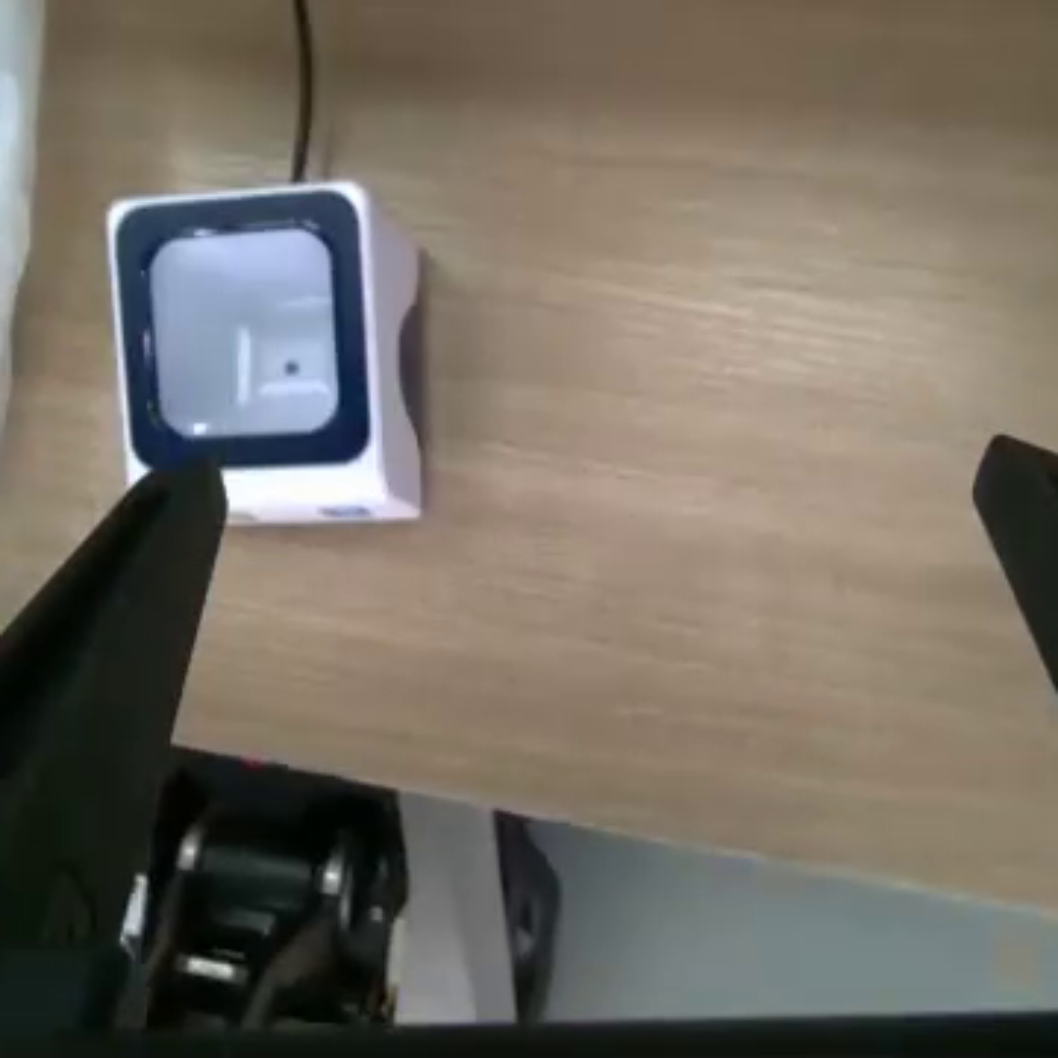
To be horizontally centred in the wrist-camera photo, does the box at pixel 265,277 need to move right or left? Right.
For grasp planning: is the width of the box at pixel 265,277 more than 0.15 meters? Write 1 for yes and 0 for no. 0
